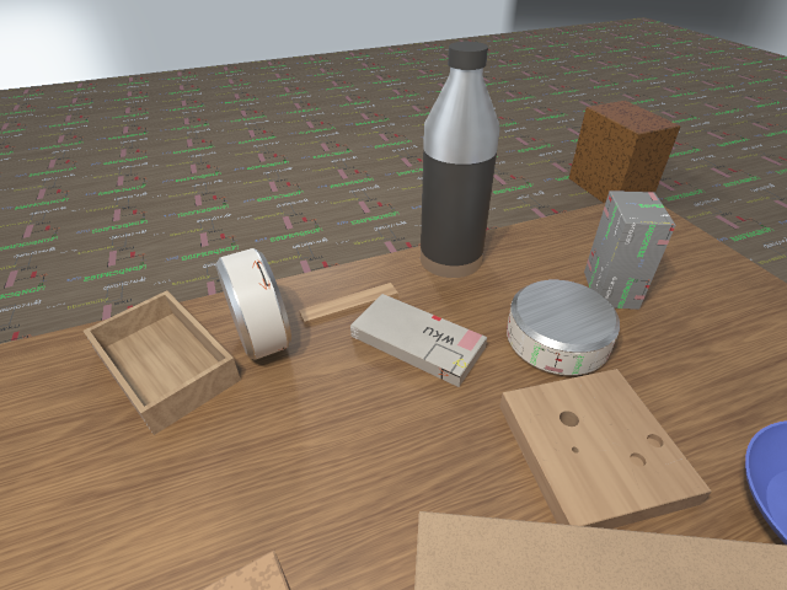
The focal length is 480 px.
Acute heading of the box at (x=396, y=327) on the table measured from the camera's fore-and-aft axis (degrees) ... 57
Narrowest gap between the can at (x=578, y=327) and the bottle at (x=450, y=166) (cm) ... 6.7
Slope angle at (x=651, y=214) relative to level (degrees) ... 0
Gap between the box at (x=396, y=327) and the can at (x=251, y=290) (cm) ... 5.1
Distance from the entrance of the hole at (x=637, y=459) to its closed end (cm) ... 0.4
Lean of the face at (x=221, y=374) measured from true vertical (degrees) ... 1
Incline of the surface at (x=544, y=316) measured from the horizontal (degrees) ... 0
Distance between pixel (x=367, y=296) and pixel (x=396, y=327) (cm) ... 6.0
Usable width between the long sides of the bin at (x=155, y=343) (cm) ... 6.3
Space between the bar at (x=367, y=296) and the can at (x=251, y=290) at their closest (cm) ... 2.1
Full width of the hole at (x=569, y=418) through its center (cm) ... 1.3
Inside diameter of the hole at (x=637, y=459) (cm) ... 1.0
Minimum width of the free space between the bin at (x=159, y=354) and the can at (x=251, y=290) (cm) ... 1.1
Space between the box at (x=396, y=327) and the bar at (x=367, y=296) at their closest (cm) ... 0.6
